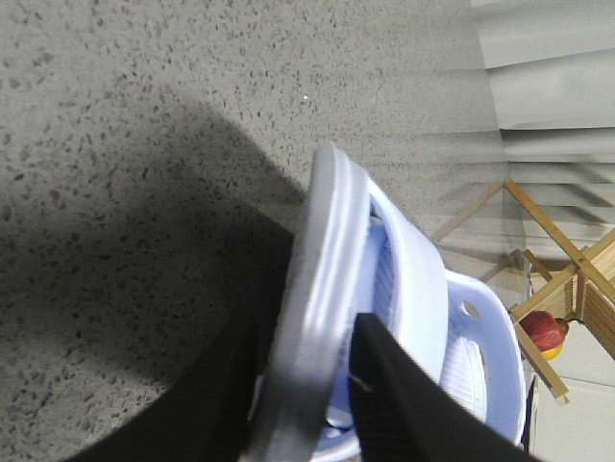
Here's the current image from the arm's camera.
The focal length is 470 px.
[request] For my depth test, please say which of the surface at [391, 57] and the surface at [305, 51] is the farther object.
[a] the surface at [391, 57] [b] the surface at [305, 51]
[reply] a
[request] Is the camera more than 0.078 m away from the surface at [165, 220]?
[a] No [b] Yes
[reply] b
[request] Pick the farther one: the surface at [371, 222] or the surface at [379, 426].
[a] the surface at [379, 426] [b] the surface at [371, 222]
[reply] b
